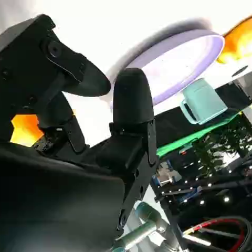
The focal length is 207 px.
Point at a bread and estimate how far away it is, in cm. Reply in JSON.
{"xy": [245, 38], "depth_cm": 31.7}
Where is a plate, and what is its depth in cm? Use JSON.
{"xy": [179, 59], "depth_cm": 32.5}
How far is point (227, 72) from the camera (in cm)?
58.3
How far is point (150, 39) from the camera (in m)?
0.234
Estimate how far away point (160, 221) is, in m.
1.384
